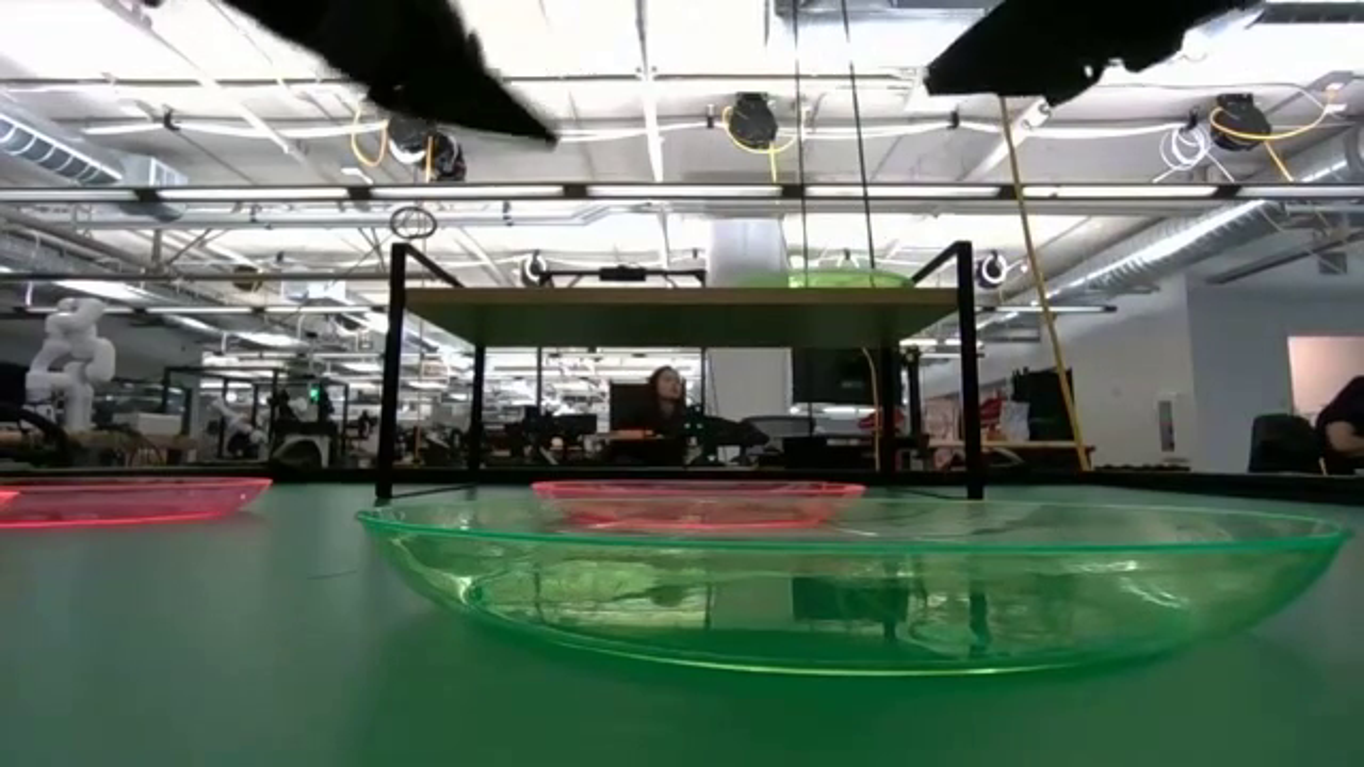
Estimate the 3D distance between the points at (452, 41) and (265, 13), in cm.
8.9
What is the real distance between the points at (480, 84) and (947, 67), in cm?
22.0
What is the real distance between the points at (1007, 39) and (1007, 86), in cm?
3.8
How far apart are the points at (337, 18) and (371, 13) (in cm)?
1.3
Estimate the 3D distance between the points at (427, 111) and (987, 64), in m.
0.26
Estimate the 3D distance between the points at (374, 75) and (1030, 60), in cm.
31.9
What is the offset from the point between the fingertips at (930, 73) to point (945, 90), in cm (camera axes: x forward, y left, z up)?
1.0, -1.0, -0.4
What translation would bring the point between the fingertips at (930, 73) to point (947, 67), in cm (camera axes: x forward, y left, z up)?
-1.5, -0.2, -0.4
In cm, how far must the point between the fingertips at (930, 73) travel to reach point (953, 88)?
1.7
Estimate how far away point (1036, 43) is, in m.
0.28
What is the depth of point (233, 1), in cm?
33.9
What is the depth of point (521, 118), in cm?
35.9
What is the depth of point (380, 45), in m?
0.32
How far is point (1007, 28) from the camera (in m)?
0.28
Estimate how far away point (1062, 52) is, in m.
0.28
